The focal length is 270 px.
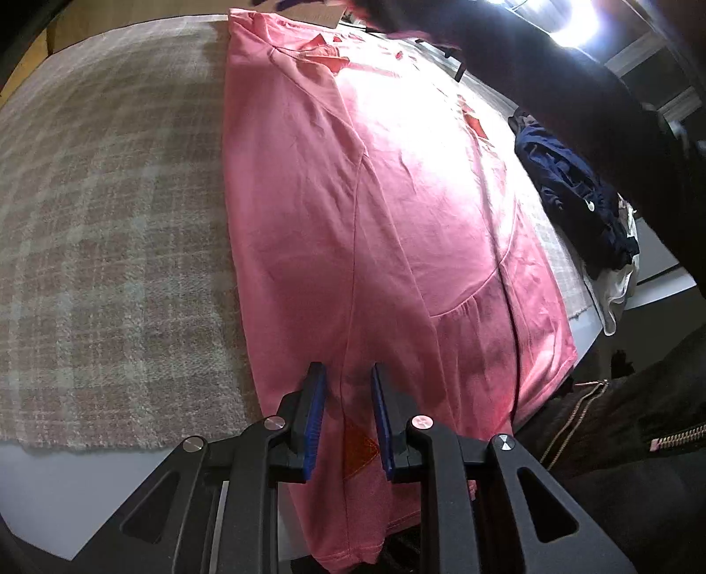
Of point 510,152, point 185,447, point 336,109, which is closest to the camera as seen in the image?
point 185,447

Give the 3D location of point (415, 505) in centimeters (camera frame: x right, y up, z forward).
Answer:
(3.8, -12.2, 12.1)

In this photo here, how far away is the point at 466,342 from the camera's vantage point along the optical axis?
170 mm

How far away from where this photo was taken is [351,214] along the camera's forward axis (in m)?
0.153

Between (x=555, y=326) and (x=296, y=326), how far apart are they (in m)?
0.283

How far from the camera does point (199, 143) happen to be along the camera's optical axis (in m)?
0.132

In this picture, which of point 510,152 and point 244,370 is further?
point 510,152

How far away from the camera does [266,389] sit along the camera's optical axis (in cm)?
11.3

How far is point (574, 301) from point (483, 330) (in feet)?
0.890

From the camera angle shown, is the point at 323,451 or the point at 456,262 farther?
the point at 456,262

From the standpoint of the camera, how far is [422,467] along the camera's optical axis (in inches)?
2.57

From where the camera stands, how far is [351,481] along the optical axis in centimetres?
11.4

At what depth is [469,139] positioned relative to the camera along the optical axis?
278mm

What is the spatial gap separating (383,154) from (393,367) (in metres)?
0.159

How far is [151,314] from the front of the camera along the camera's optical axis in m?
0.100

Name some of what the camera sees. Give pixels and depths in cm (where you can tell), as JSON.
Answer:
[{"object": "pink T-shirt", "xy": [353, 212], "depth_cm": 15.4}, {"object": "plaid blanket", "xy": [110, 230]}]

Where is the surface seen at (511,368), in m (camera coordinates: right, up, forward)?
(0.131, -0.058, 0.188)

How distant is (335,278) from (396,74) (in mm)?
323
